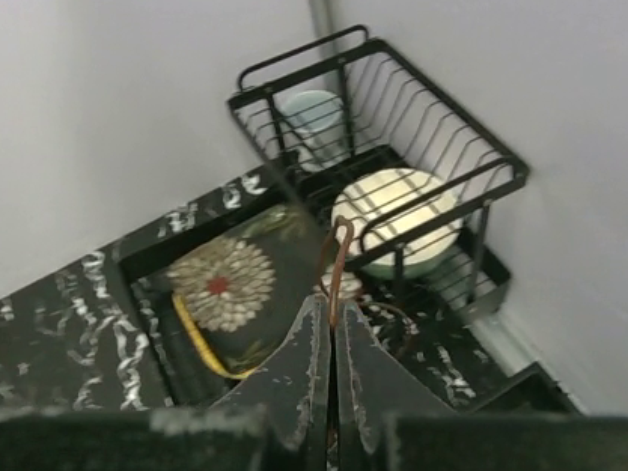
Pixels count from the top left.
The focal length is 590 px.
distance from camera to the surface at <401, 71>? No need to be exact. Approximately 674 mm
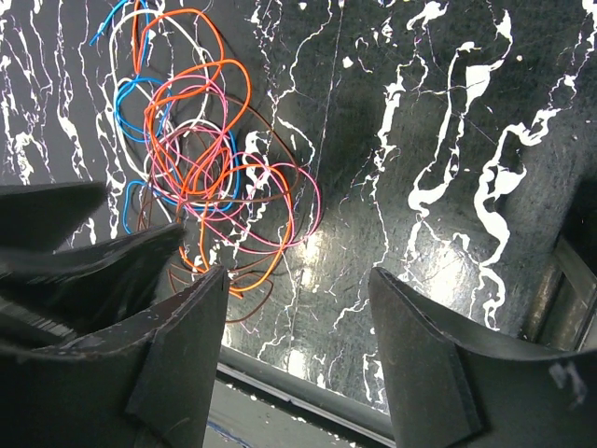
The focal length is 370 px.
distance from camera to the surface at <60, 243>? No need to be exact. Approximately 231 mm
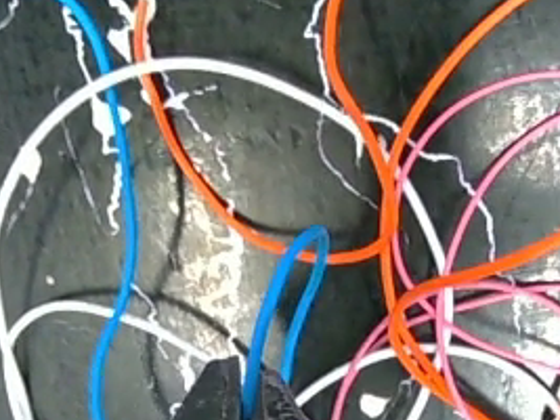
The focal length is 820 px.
distance from camera to the surface at <93, 26>? No need to be exact. Approximately 170 mm
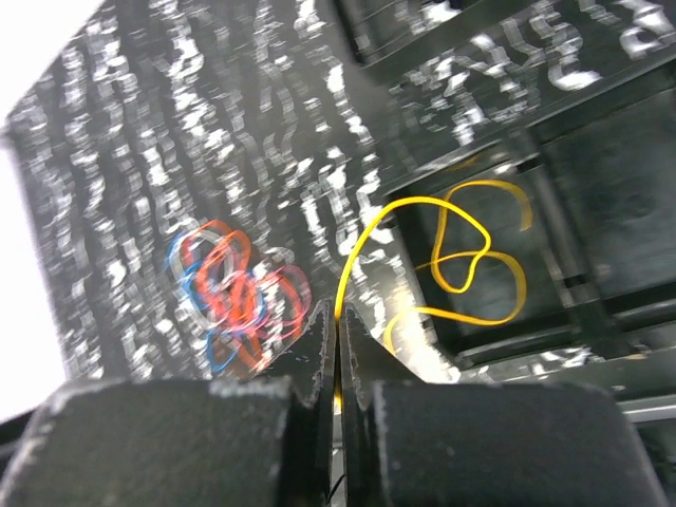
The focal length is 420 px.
distance from camera to the surface at <573, 49>? No need to be exact. Approximately 345 mm
